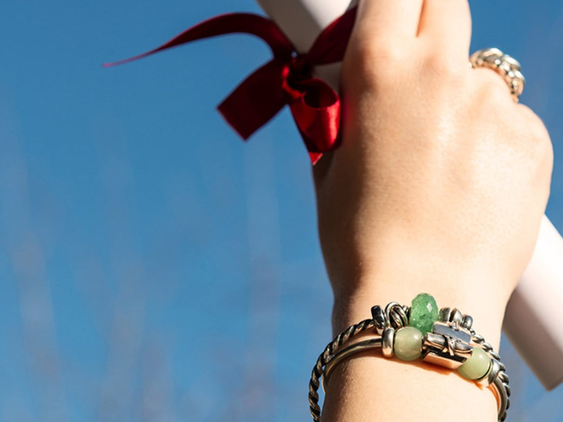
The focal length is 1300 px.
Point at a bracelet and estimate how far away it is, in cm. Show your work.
Location: (416, 344)
Edge pixels: (326, 345), (493, 349)
Span in the image = √((493 - 326)² + (349 - 345)²) = 167 px
Physical span ≈ 4.8 cm
Depth = focal length · physical span / span in the image = 1300 · 4.8 / 167 = 37.4 cm
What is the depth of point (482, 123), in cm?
43.2
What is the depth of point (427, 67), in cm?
43.7
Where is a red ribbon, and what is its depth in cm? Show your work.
Location: (278, 79)
Edge pixels: (177, 35), (338, 104)
Span in the image = √((338 - 177)² + (104 - 35)²) = 175 px
Physical span ≈ 6.4 cm
Depth = focal length · physical span / span in the image = 1300 · 6.4 / 175 = 47.5 cm
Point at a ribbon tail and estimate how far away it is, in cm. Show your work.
Location: (222, 28)
Edge pixels: (105, 64), (279, 28)
Span in the image = √((279 - 105)² + (64 - 28)²) = 178 px
Physical span ≈ 6.6 cm
Depth = focal length · physical span / span in the image = 1300 · 6.6 / 178 = 48.2 cm
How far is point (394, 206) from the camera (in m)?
0.410
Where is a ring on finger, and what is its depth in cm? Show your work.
Location: (501, 68)
Edge pixels: (478, 49), (524, 88)
Span in the image = √((524 - 478)² + (88 - 49)²) = 60 px
Physical span ≈ 2.1 cm
Depth = focal length · physical span / span in the image = 1300 · 2.1 / 60 = 45.5 cm
